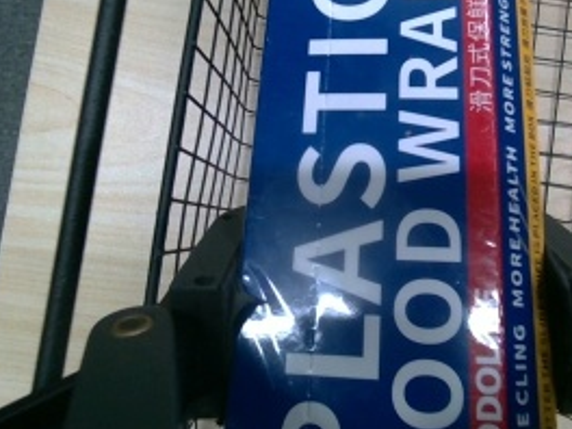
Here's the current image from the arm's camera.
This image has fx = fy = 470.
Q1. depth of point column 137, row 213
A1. 20.0 centimetres

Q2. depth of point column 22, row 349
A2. 20.3 centimetres

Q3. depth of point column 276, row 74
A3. 7.9 centimetres

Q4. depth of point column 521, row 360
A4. 6.8 centimetres

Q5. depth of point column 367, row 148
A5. 7.6 centimetres

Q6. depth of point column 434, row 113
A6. 7.6 centimetres

